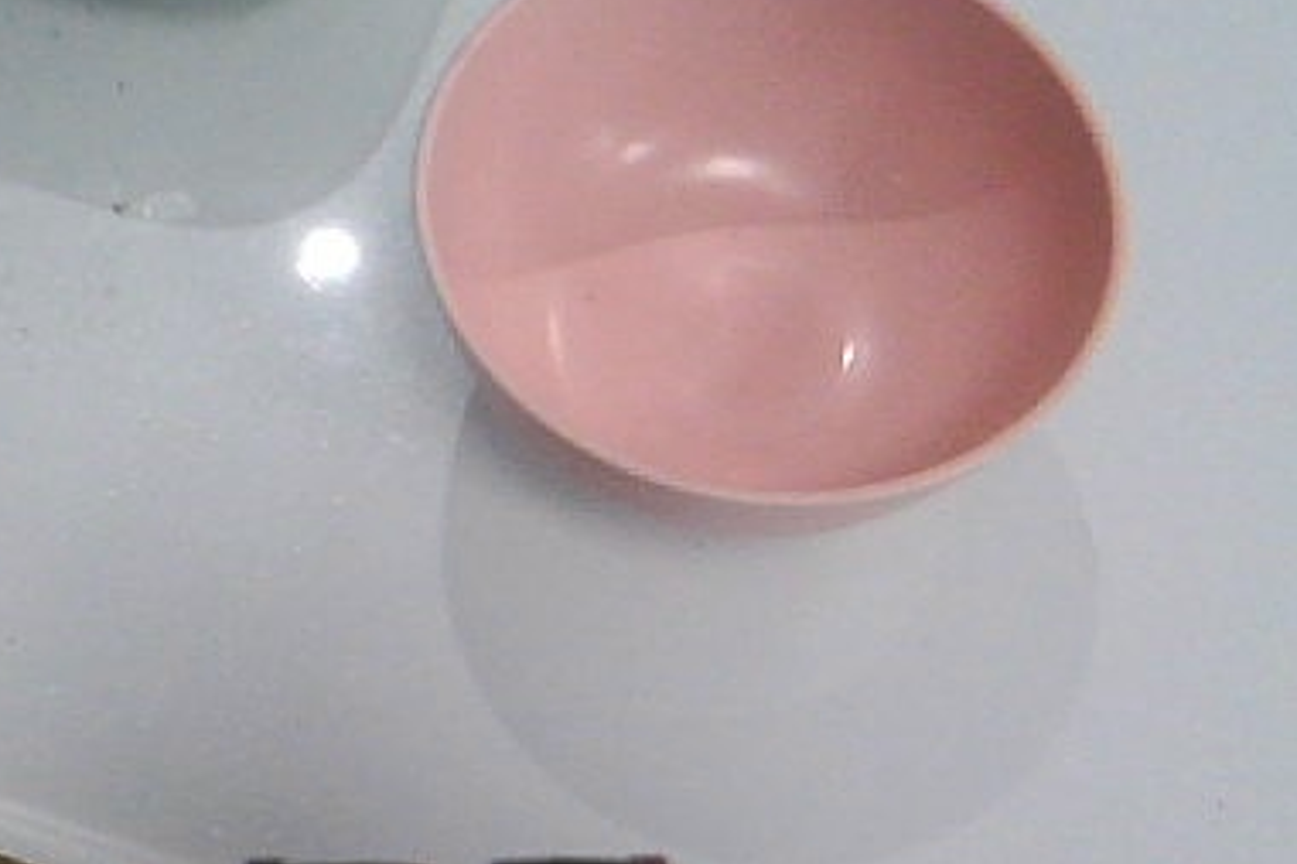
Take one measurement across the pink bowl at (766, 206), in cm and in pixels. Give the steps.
True size: about 13.3 cm
Edge pixels: (425, 144), (1111, 281)
Apparent size = sqrt((1111 - 425)^2 + (281 - 144)^2) = 700 px
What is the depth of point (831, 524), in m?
0.324
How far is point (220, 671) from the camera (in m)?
0.347
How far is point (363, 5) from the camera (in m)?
0.419
